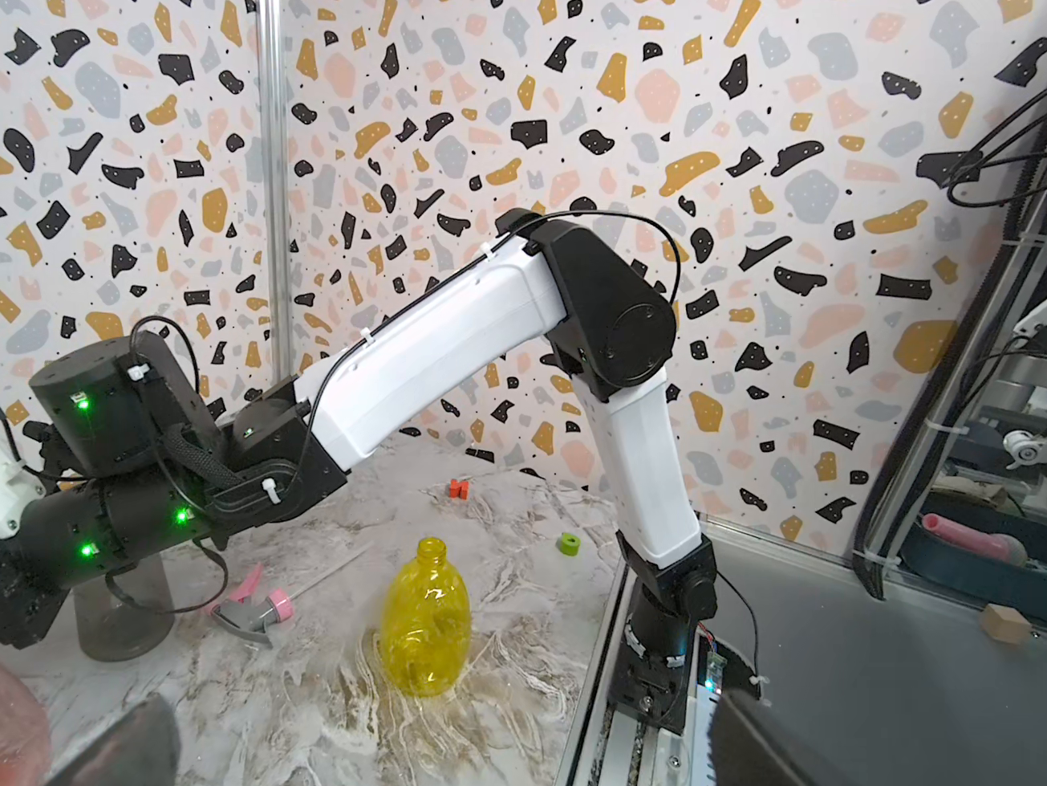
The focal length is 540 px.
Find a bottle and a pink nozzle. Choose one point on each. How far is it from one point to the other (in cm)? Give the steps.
Bottle: pixel (426, 616), depth ≈ 48.9 cm
Pink nozzle: pixel (998, 547), depth ≈ 72.6 cm
Offset across the image ≈ 76.5 cm
Depth offset = 72.6 - 48.9 = 23.7 cm
Total distance = sqrt(offset across the image^2 + depth offset^2) = sqrt(76.5^2 + 23.7^2) = 80.1 cm
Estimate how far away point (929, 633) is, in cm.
65.3
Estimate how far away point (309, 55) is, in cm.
87.8
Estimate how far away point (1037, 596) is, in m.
0.668
